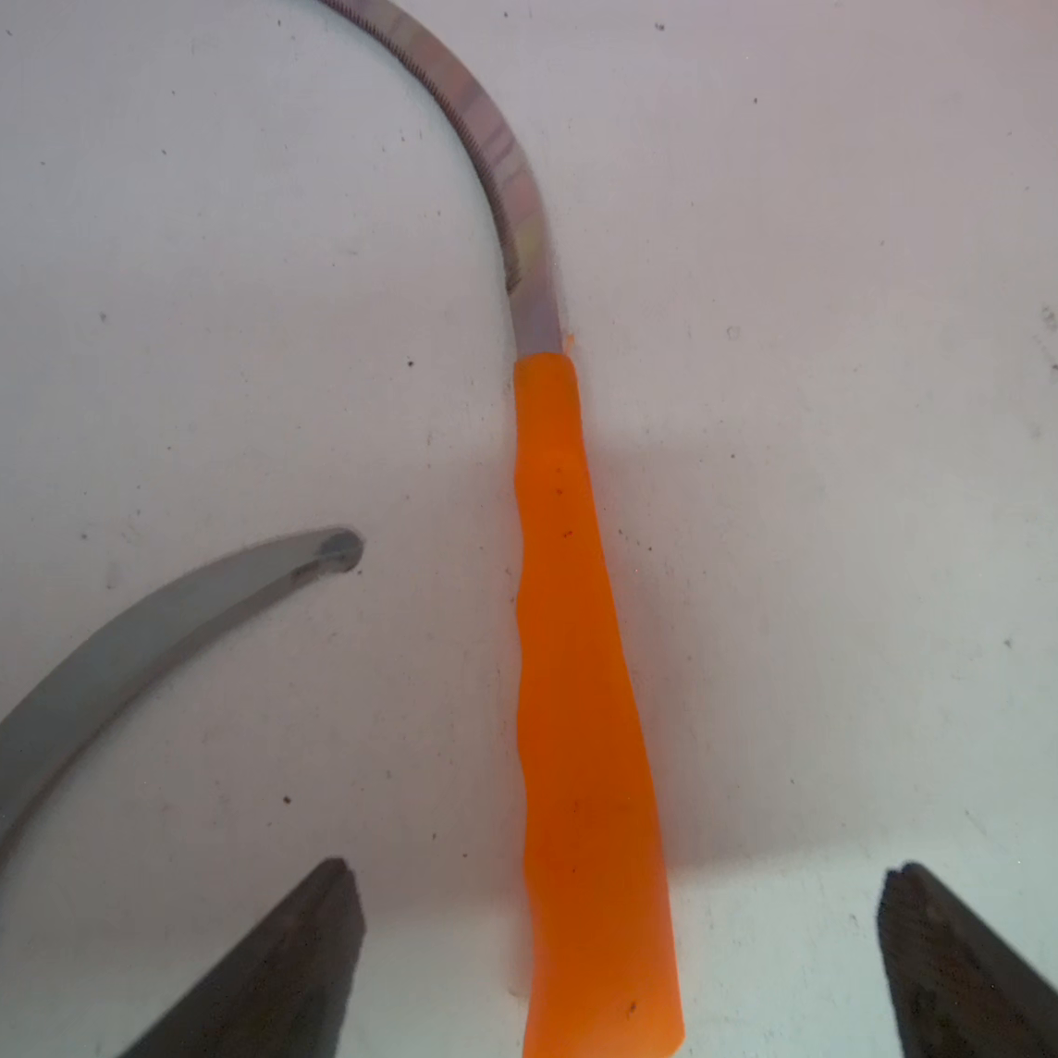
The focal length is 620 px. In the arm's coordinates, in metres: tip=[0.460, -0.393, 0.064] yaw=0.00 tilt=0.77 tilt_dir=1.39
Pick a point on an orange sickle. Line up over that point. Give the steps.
Orange sickle: at (584, 721)
Going straight down, the gripper lands at: (589, 862)
Offset right in the picture: about -0.001 m
Offset up in the picture: about 0.025 m
Picture right, in the arm's axes = (cos(yaw), sin(yaw)) = (cos(0.00), sin(0.00)) = (1.000, 0.000)
Picture up, in the arm's axes = (-sin(yaw), cos(yaw)) = (0.000, 1.000)
Move = offset right * picture right + offset up * picture up = -0.001 * (1.000, 0.000) + 0.025 * (0.000, 1.000) = (-0.001, 0.025) m
Target = tip + move = (0.460, -0.393) + (-0.001, 0.025) = (0.459, -0.368) m
Distance to move = sqrt((-0.001)^2 + 0.025^2) = 0.025 m
Lined up already (within 0.02 m)? 0.025 >= 0.02, so no
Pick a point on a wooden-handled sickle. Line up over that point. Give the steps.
Wooden-handled sickle: at (58, 721)
Going straight down, the gripper lands at: (589, 862)
Offset right in the picture: about -0.110 m
Offset up in the picture: about 0.025 m
Picture right, in the arm's axes = (cos(yaw), sin(yaw)) = (cos(0.00), sin(0.00)) = (1.000, 0.000)
Picture up, in the arm's axes = (-sin(yaw), cos(yaw)) = (0.000, 1.000)
Move = offset right * picture right + offset up * picture up = -0.110 * (1.000, 0.000) + 0.025 * (0.000, 1.000) = (-0.110, 0.025) m
Target = tip + move = (0.460, -0.393) + (-0.110, 0.025) = (0.350, -0.368) m
Distance to move = sqrt((-0.110)^2 + 0.025^2) = 0.113 m
Lined up already (within 0.02 m)? 0.113 >= 0.02, so no
